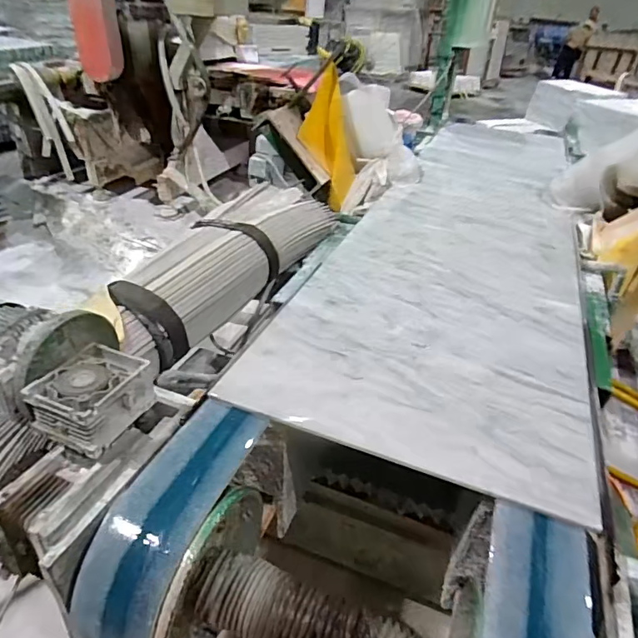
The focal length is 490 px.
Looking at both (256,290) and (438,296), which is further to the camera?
(256,290)

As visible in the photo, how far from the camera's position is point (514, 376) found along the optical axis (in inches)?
34.45

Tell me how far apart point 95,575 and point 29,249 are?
2256mm

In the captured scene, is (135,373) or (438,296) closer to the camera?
(135,373)

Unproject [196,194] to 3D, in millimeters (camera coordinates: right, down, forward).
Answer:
(-663, -677, 2662)

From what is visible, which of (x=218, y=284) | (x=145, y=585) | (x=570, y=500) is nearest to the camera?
(x=145, y=585)

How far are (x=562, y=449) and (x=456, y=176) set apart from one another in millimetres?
1280

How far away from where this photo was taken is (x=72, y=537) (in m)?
0.65

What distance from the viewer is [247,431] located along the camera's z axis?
751mm

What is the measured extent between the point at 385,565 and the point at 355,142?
126.5 centimetres

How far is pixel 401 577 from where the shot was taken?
46.07 inches

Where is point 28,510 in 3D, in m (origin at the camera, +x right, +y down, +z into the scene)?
(-0.418, 0.275, 0.706)

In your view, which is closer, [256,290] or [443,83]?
[256,290]

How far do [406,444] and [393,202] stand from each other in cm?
96.1

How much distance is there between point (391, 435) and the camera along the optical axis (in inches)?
29.26

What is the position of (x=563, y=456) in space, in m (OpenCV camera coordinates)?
(0.360, 0.203, 0.721)

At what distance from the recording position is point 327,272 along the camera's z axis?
1132mm

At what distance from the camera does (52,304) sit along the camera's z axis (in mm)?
2186

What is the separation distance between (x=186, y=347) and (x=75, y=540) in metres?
0.57

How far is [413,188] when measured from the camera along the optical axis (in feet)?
5.55

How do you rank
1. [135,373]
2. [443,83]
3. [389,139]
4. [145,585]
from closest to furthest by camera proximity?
[145,585]
[135,373]
[389,139]
[443,83]

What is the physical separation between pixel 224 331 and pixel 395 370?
135.2 cm

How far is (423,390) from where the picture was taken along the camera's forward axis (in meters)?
0.83
